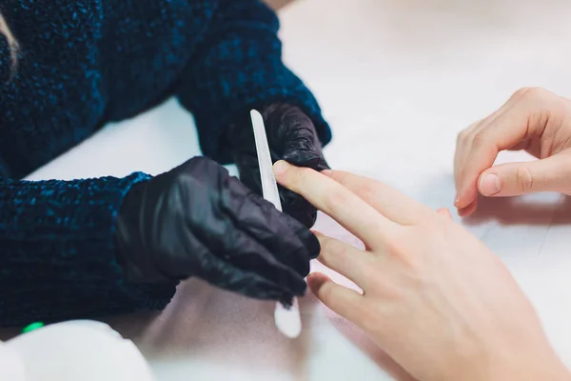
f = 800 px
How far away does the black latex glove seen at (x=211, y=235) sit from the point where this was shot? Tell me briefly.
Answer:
Roughly 520 millimetres from the viewpoint.
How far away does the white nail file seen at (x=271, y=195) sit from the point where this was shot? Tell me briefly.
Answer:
Roughly 589 millimetres from the viewpoint.
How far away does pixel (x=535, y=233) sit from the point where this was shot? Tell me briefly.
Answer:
Roughly 643 millimetres from the viewpoint.
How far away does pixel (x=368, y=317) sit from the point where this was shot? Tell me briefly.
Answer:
Roughly 544 millimetres from the viewpoint.
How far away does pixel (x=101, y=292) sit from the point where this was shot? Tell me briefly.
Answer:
Roughly 562 millimetres from the viewpoint.
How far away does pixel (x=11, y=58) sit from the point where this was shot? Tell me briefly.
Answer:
Roughly 620 millimetres from the viewpoint.
